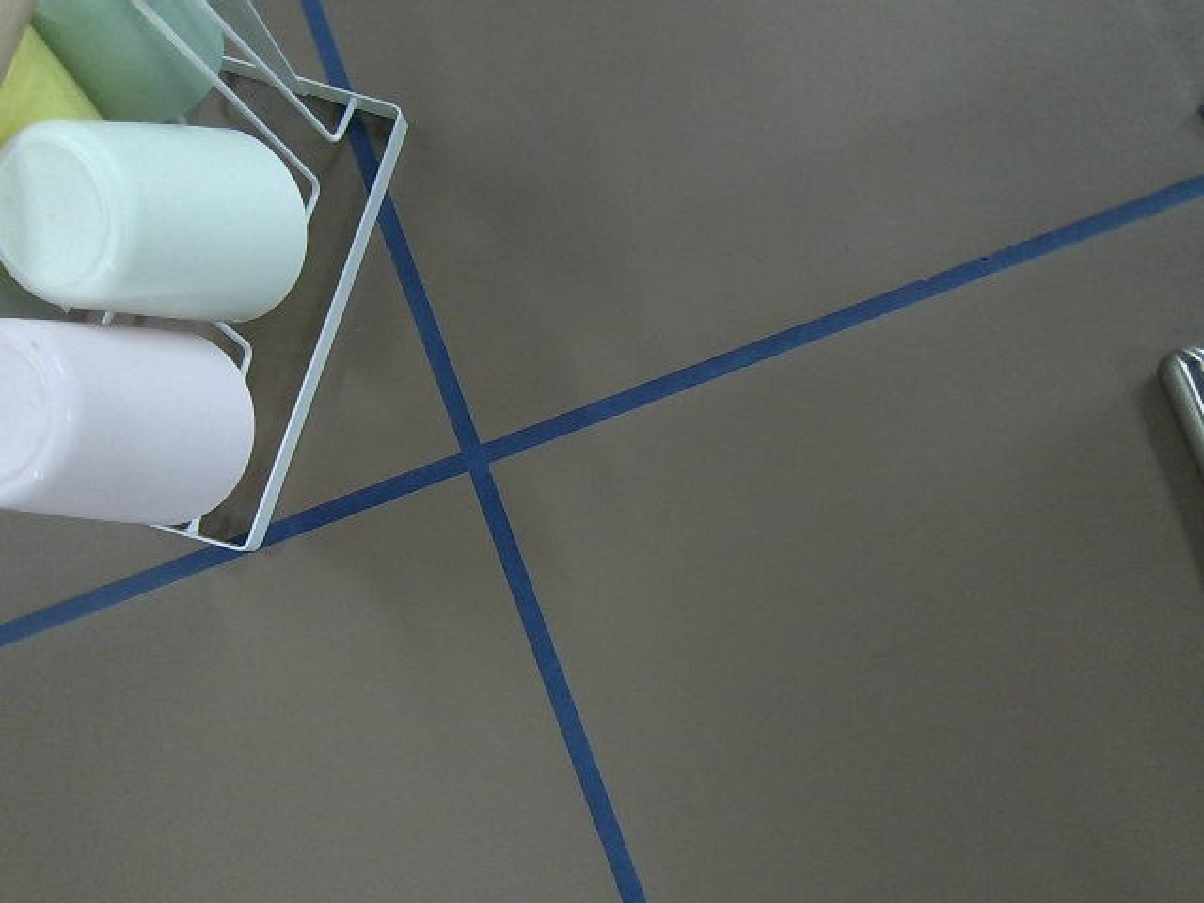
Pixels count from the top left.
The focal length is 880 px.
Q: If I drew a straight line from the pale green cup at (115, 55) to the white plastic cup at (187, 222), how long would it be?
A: 8.3cm
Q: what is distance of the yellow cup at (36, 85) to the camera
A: 28.1cm
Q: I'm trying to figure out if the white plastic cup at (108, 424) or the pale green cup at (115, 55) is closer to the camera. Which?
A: The white plastic cup
